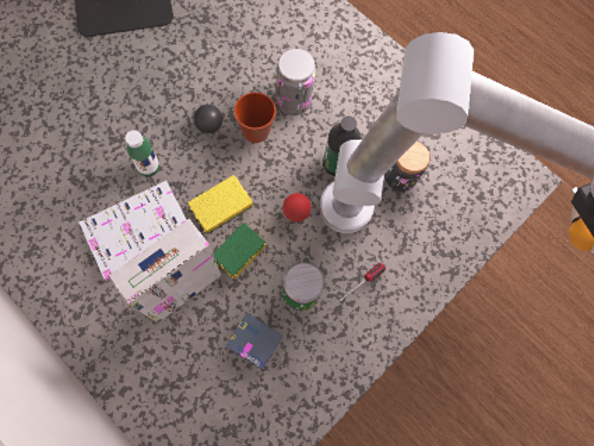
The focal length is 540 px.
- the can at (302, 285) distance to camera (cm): 97.0
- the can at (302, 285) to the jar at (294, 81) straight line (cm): 39.9
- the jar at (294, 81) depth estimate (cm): 106.4
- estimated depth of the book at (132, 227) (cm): 108.2
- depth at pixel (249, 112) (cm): 115.5
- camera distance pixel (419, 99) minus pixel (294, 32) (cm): -63.3
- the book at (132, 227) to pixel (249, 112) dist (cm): 34.3
